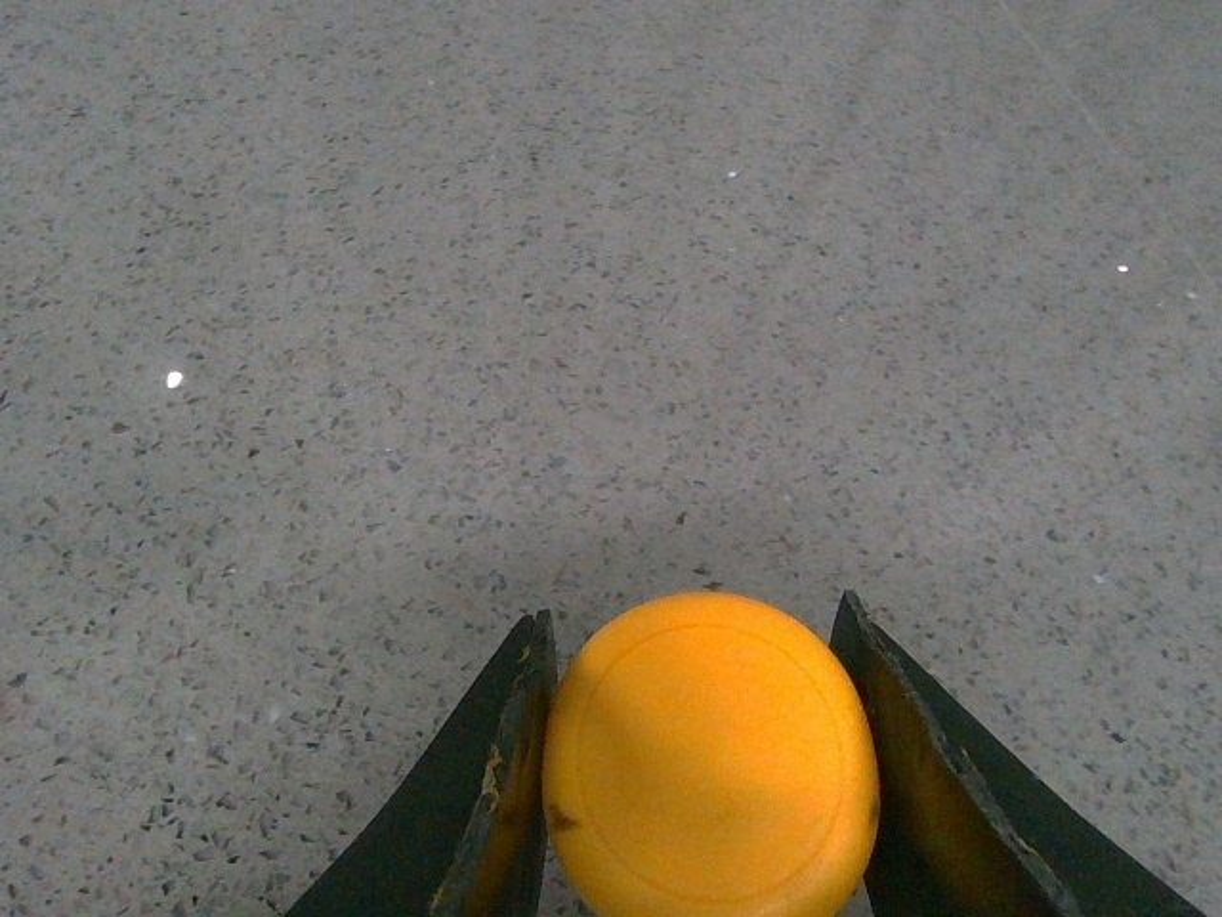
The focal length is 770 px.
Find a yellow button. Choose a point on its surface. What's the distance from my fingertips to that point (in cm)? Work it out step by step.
Where the fingertips would meet: at (677, 630), depth ≈ 10.2 cm
Yellow button: at (711, 768), depth ≈ 7.6 cm
Ahead = object depth - fingertip depth = 7.6 - 10.2 = -2.6 cm
Right of the fingertips ≈ 0.1 cm
Down from the fingertips ≈ 0.8 cm
Distance = √(ahead² + right² + down²) = √((-2.6)² + 0.1² + 0.8²) = 2.7 cm
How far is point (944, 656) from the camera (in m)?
0.17
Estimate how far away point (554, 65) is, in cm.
26.4
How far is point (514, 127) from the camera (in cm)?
24.4
